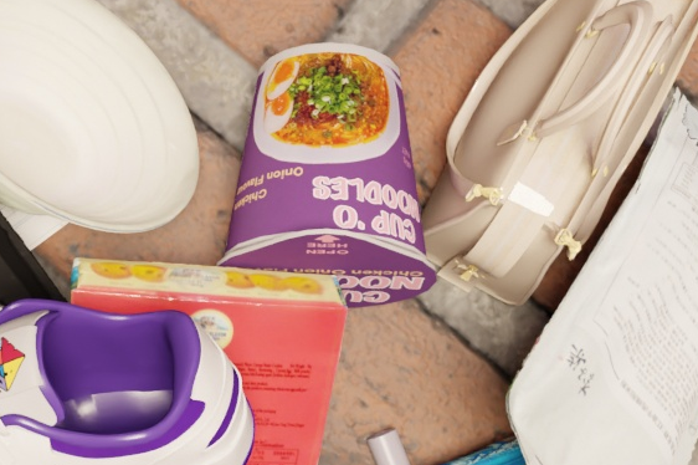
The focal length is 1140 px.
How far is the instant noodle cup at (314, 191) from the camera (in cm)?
63.3
